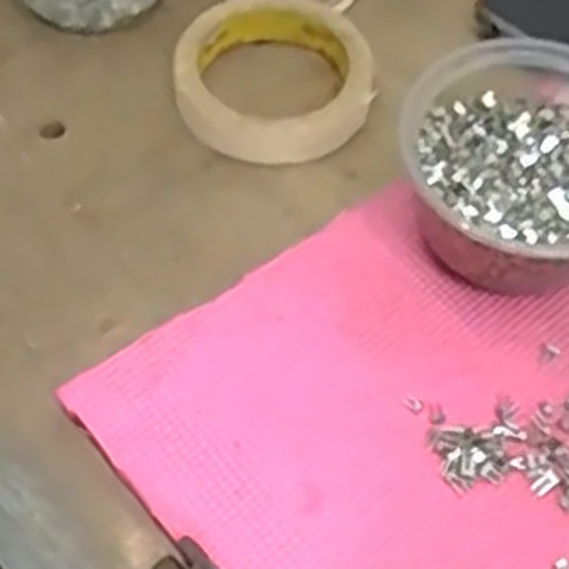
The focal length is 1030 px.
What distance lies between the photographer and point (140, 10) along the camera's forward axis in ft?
1.866

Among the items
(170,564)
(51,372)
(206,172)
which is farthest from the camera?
(206,172)

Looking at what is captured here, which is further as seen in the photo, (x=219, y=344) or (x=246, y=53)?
(x=246, y=53)

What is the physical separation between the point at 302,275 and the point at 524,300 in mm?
101

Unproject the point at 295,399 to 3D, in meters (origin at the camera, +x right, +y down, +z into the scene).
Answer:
(0.005, 0.049, 0.432)

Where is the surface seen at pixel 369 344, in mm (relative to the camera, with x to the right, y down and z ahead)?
(37, 26, 450)

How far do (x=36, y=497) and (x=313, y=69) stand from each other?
271 mm

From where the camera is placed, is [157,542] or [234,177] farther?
[234,177]

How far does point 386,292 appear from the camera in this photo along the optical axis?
46.5 cm

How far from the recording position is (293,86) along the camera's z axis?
55.2 centimetres

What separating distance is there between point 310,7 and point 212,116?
0.087 m

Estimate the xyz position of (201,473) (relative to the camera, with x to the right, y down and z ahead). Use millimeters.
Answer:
(-33, 75, 406)

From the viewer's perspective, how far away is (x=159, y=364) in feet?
1.425

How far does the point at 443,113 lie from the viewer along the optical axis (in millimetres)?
466

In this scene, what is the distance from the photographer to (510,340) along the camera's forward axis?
0.451m

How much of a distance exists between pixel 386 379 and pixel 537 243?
8.4cm

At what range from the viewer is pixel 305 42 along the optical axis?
55.8 cm

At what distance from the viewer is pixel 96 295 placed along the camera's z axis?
467 mm

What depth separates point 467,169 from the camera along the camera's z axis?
45.1 cm

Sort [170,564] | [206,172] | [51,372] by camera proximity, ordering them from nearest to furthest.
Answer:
[170,564], [51,372], [206,172]

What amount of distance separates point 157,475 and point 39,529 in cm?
5.1

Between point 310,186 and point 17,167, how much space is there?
142 mm

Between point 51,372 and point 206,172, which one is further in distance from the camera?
point 206,172
